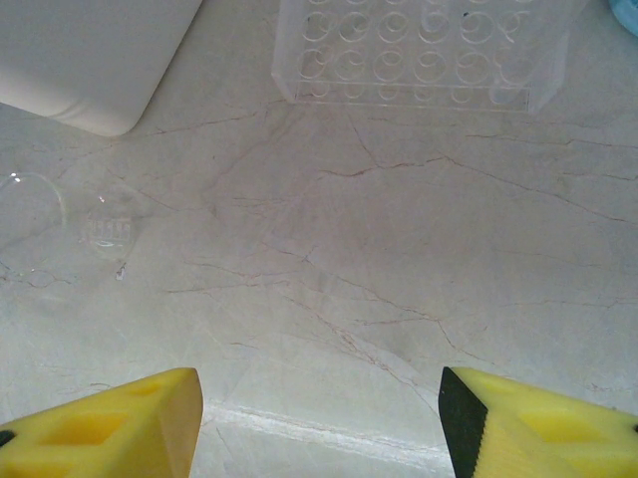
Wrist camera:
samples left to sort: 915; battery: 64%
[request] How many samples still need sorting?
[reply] There are 915 samples left to sort.
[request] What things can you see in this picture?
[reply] There is a clear plastic rack with round holes, a clear beaker-like container, part of a white object, a bit of something blue, and two yellow gripper fingers on a marbled surface.
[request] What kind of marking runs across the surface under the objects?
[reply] It has thin, reddish-brown, marble-like veins on a pale grey background.
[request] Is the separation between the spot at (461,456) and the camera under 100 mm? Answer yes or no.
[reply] yes
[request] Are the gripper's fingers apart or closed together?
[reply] Apart
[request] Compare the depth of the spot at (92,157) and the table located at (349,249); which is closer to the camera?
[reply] table located at (349,249)
